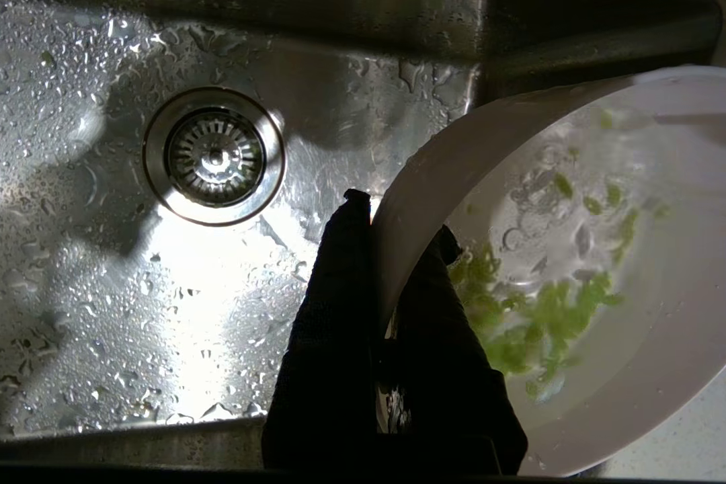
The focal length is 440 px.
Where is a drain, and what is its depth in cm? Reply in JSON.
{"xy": [214, 155], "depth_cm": 39.4}
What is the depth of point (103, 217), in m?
0.381
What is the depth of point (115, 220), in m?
0.384
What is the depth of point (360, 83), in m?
0.410
